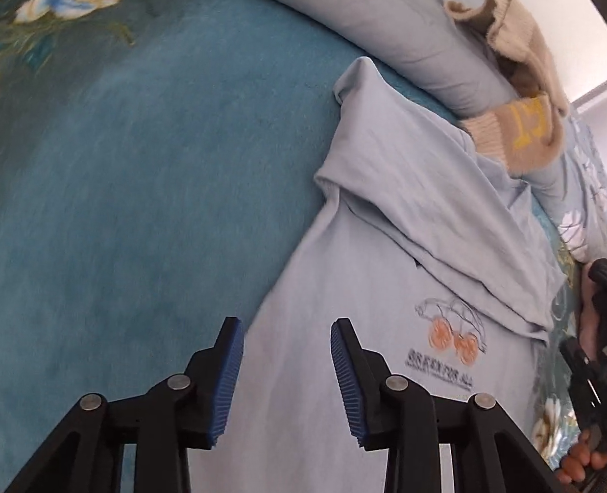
pixel (273, 36) or pixel (36, 199) farther away: Pixel (273, 36)
distance from camera to pixel (444, 136): 0.248 m
pixel (239, 448) distance from viewpoint: 0.141 m
pixel (481, 327) camera range: 0.237 m
closer to camera (pixel (443, 12) vs pixel (234, 423)): Pixel (234, 423)
pixel (444, 136) / pixel (234, 423) distance: 0.282 m
